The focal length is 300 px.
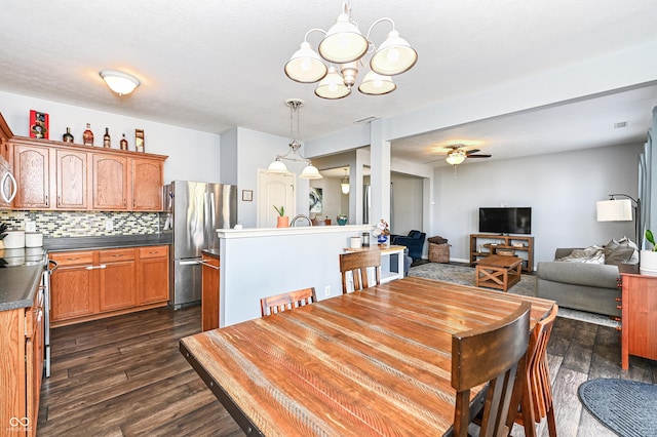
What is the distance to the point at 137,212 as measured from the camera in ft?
14.6

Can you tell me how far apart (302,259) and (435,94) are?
2.43 m

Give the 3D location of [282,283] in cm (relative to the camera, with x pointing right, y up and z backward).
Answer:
(-50, -72, -330)

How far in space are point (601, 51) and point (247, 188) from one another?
14.5 ft

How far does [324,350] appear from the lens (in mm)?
1190

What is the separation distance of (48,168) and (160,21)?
262 centimetres

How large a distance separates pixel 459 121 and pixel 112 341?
14.6ft

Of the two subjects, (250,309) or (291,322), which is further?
(250,309)

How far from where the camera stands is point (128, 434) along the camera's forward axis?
1.77 m

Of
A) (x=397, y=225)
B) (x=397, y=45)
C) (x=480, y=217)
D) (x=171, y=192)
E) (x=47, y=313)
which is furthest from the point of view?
(x=397, y=225)

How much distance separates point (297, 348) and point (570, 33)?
294 centimetres

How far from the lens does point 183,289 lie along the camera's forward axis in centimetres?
418

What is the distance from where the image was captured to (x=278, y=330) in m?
1.38

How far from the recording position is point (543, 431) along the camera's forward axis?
1814mm

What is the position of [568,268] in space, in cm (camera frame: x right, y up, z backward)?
(315, -65, -396)

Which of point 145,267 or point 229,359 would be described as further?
point 145,267

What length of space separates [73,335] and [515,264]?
6.36 m

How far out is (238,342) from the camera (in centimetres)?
126

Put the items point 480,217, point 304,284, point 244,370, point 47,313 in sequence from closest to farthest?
point 244,370 → point 47,313 → point 304,284 → point 480,217

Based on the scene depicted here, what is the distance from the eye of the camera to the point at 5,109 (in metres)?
3.46

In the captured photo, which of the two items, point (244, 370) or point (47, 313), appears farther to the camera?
point (47, 313)

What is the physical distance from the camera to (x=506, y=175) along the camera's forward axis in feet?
24.2

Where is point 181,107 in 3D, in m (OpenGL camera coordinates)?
(-1.90, 1.43, -3.88)
